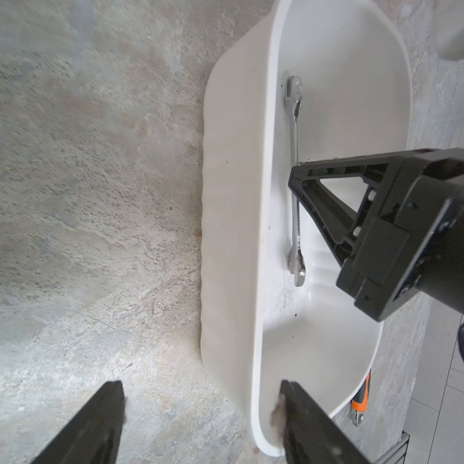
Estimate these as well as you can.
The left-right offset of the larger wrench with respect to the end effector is 8 cm right.
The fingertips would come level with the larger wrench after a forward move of 13 cm.
